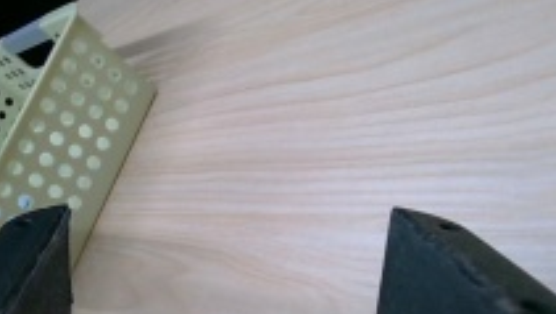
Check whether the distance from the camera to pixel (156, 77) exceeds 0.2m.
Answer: yep
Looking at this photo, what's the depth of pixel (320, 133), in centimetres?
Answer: 28.2cm or so.
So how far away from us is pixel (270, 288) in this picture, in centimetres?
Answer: Roughly 25.0cm.
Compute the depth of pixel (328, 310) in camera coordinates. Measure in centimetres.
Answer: 22.6cm.
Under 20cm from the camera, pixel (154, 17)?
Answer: nope
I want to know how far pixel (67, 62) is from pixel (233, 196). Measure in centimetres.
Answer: They're about 14.8cm apart.
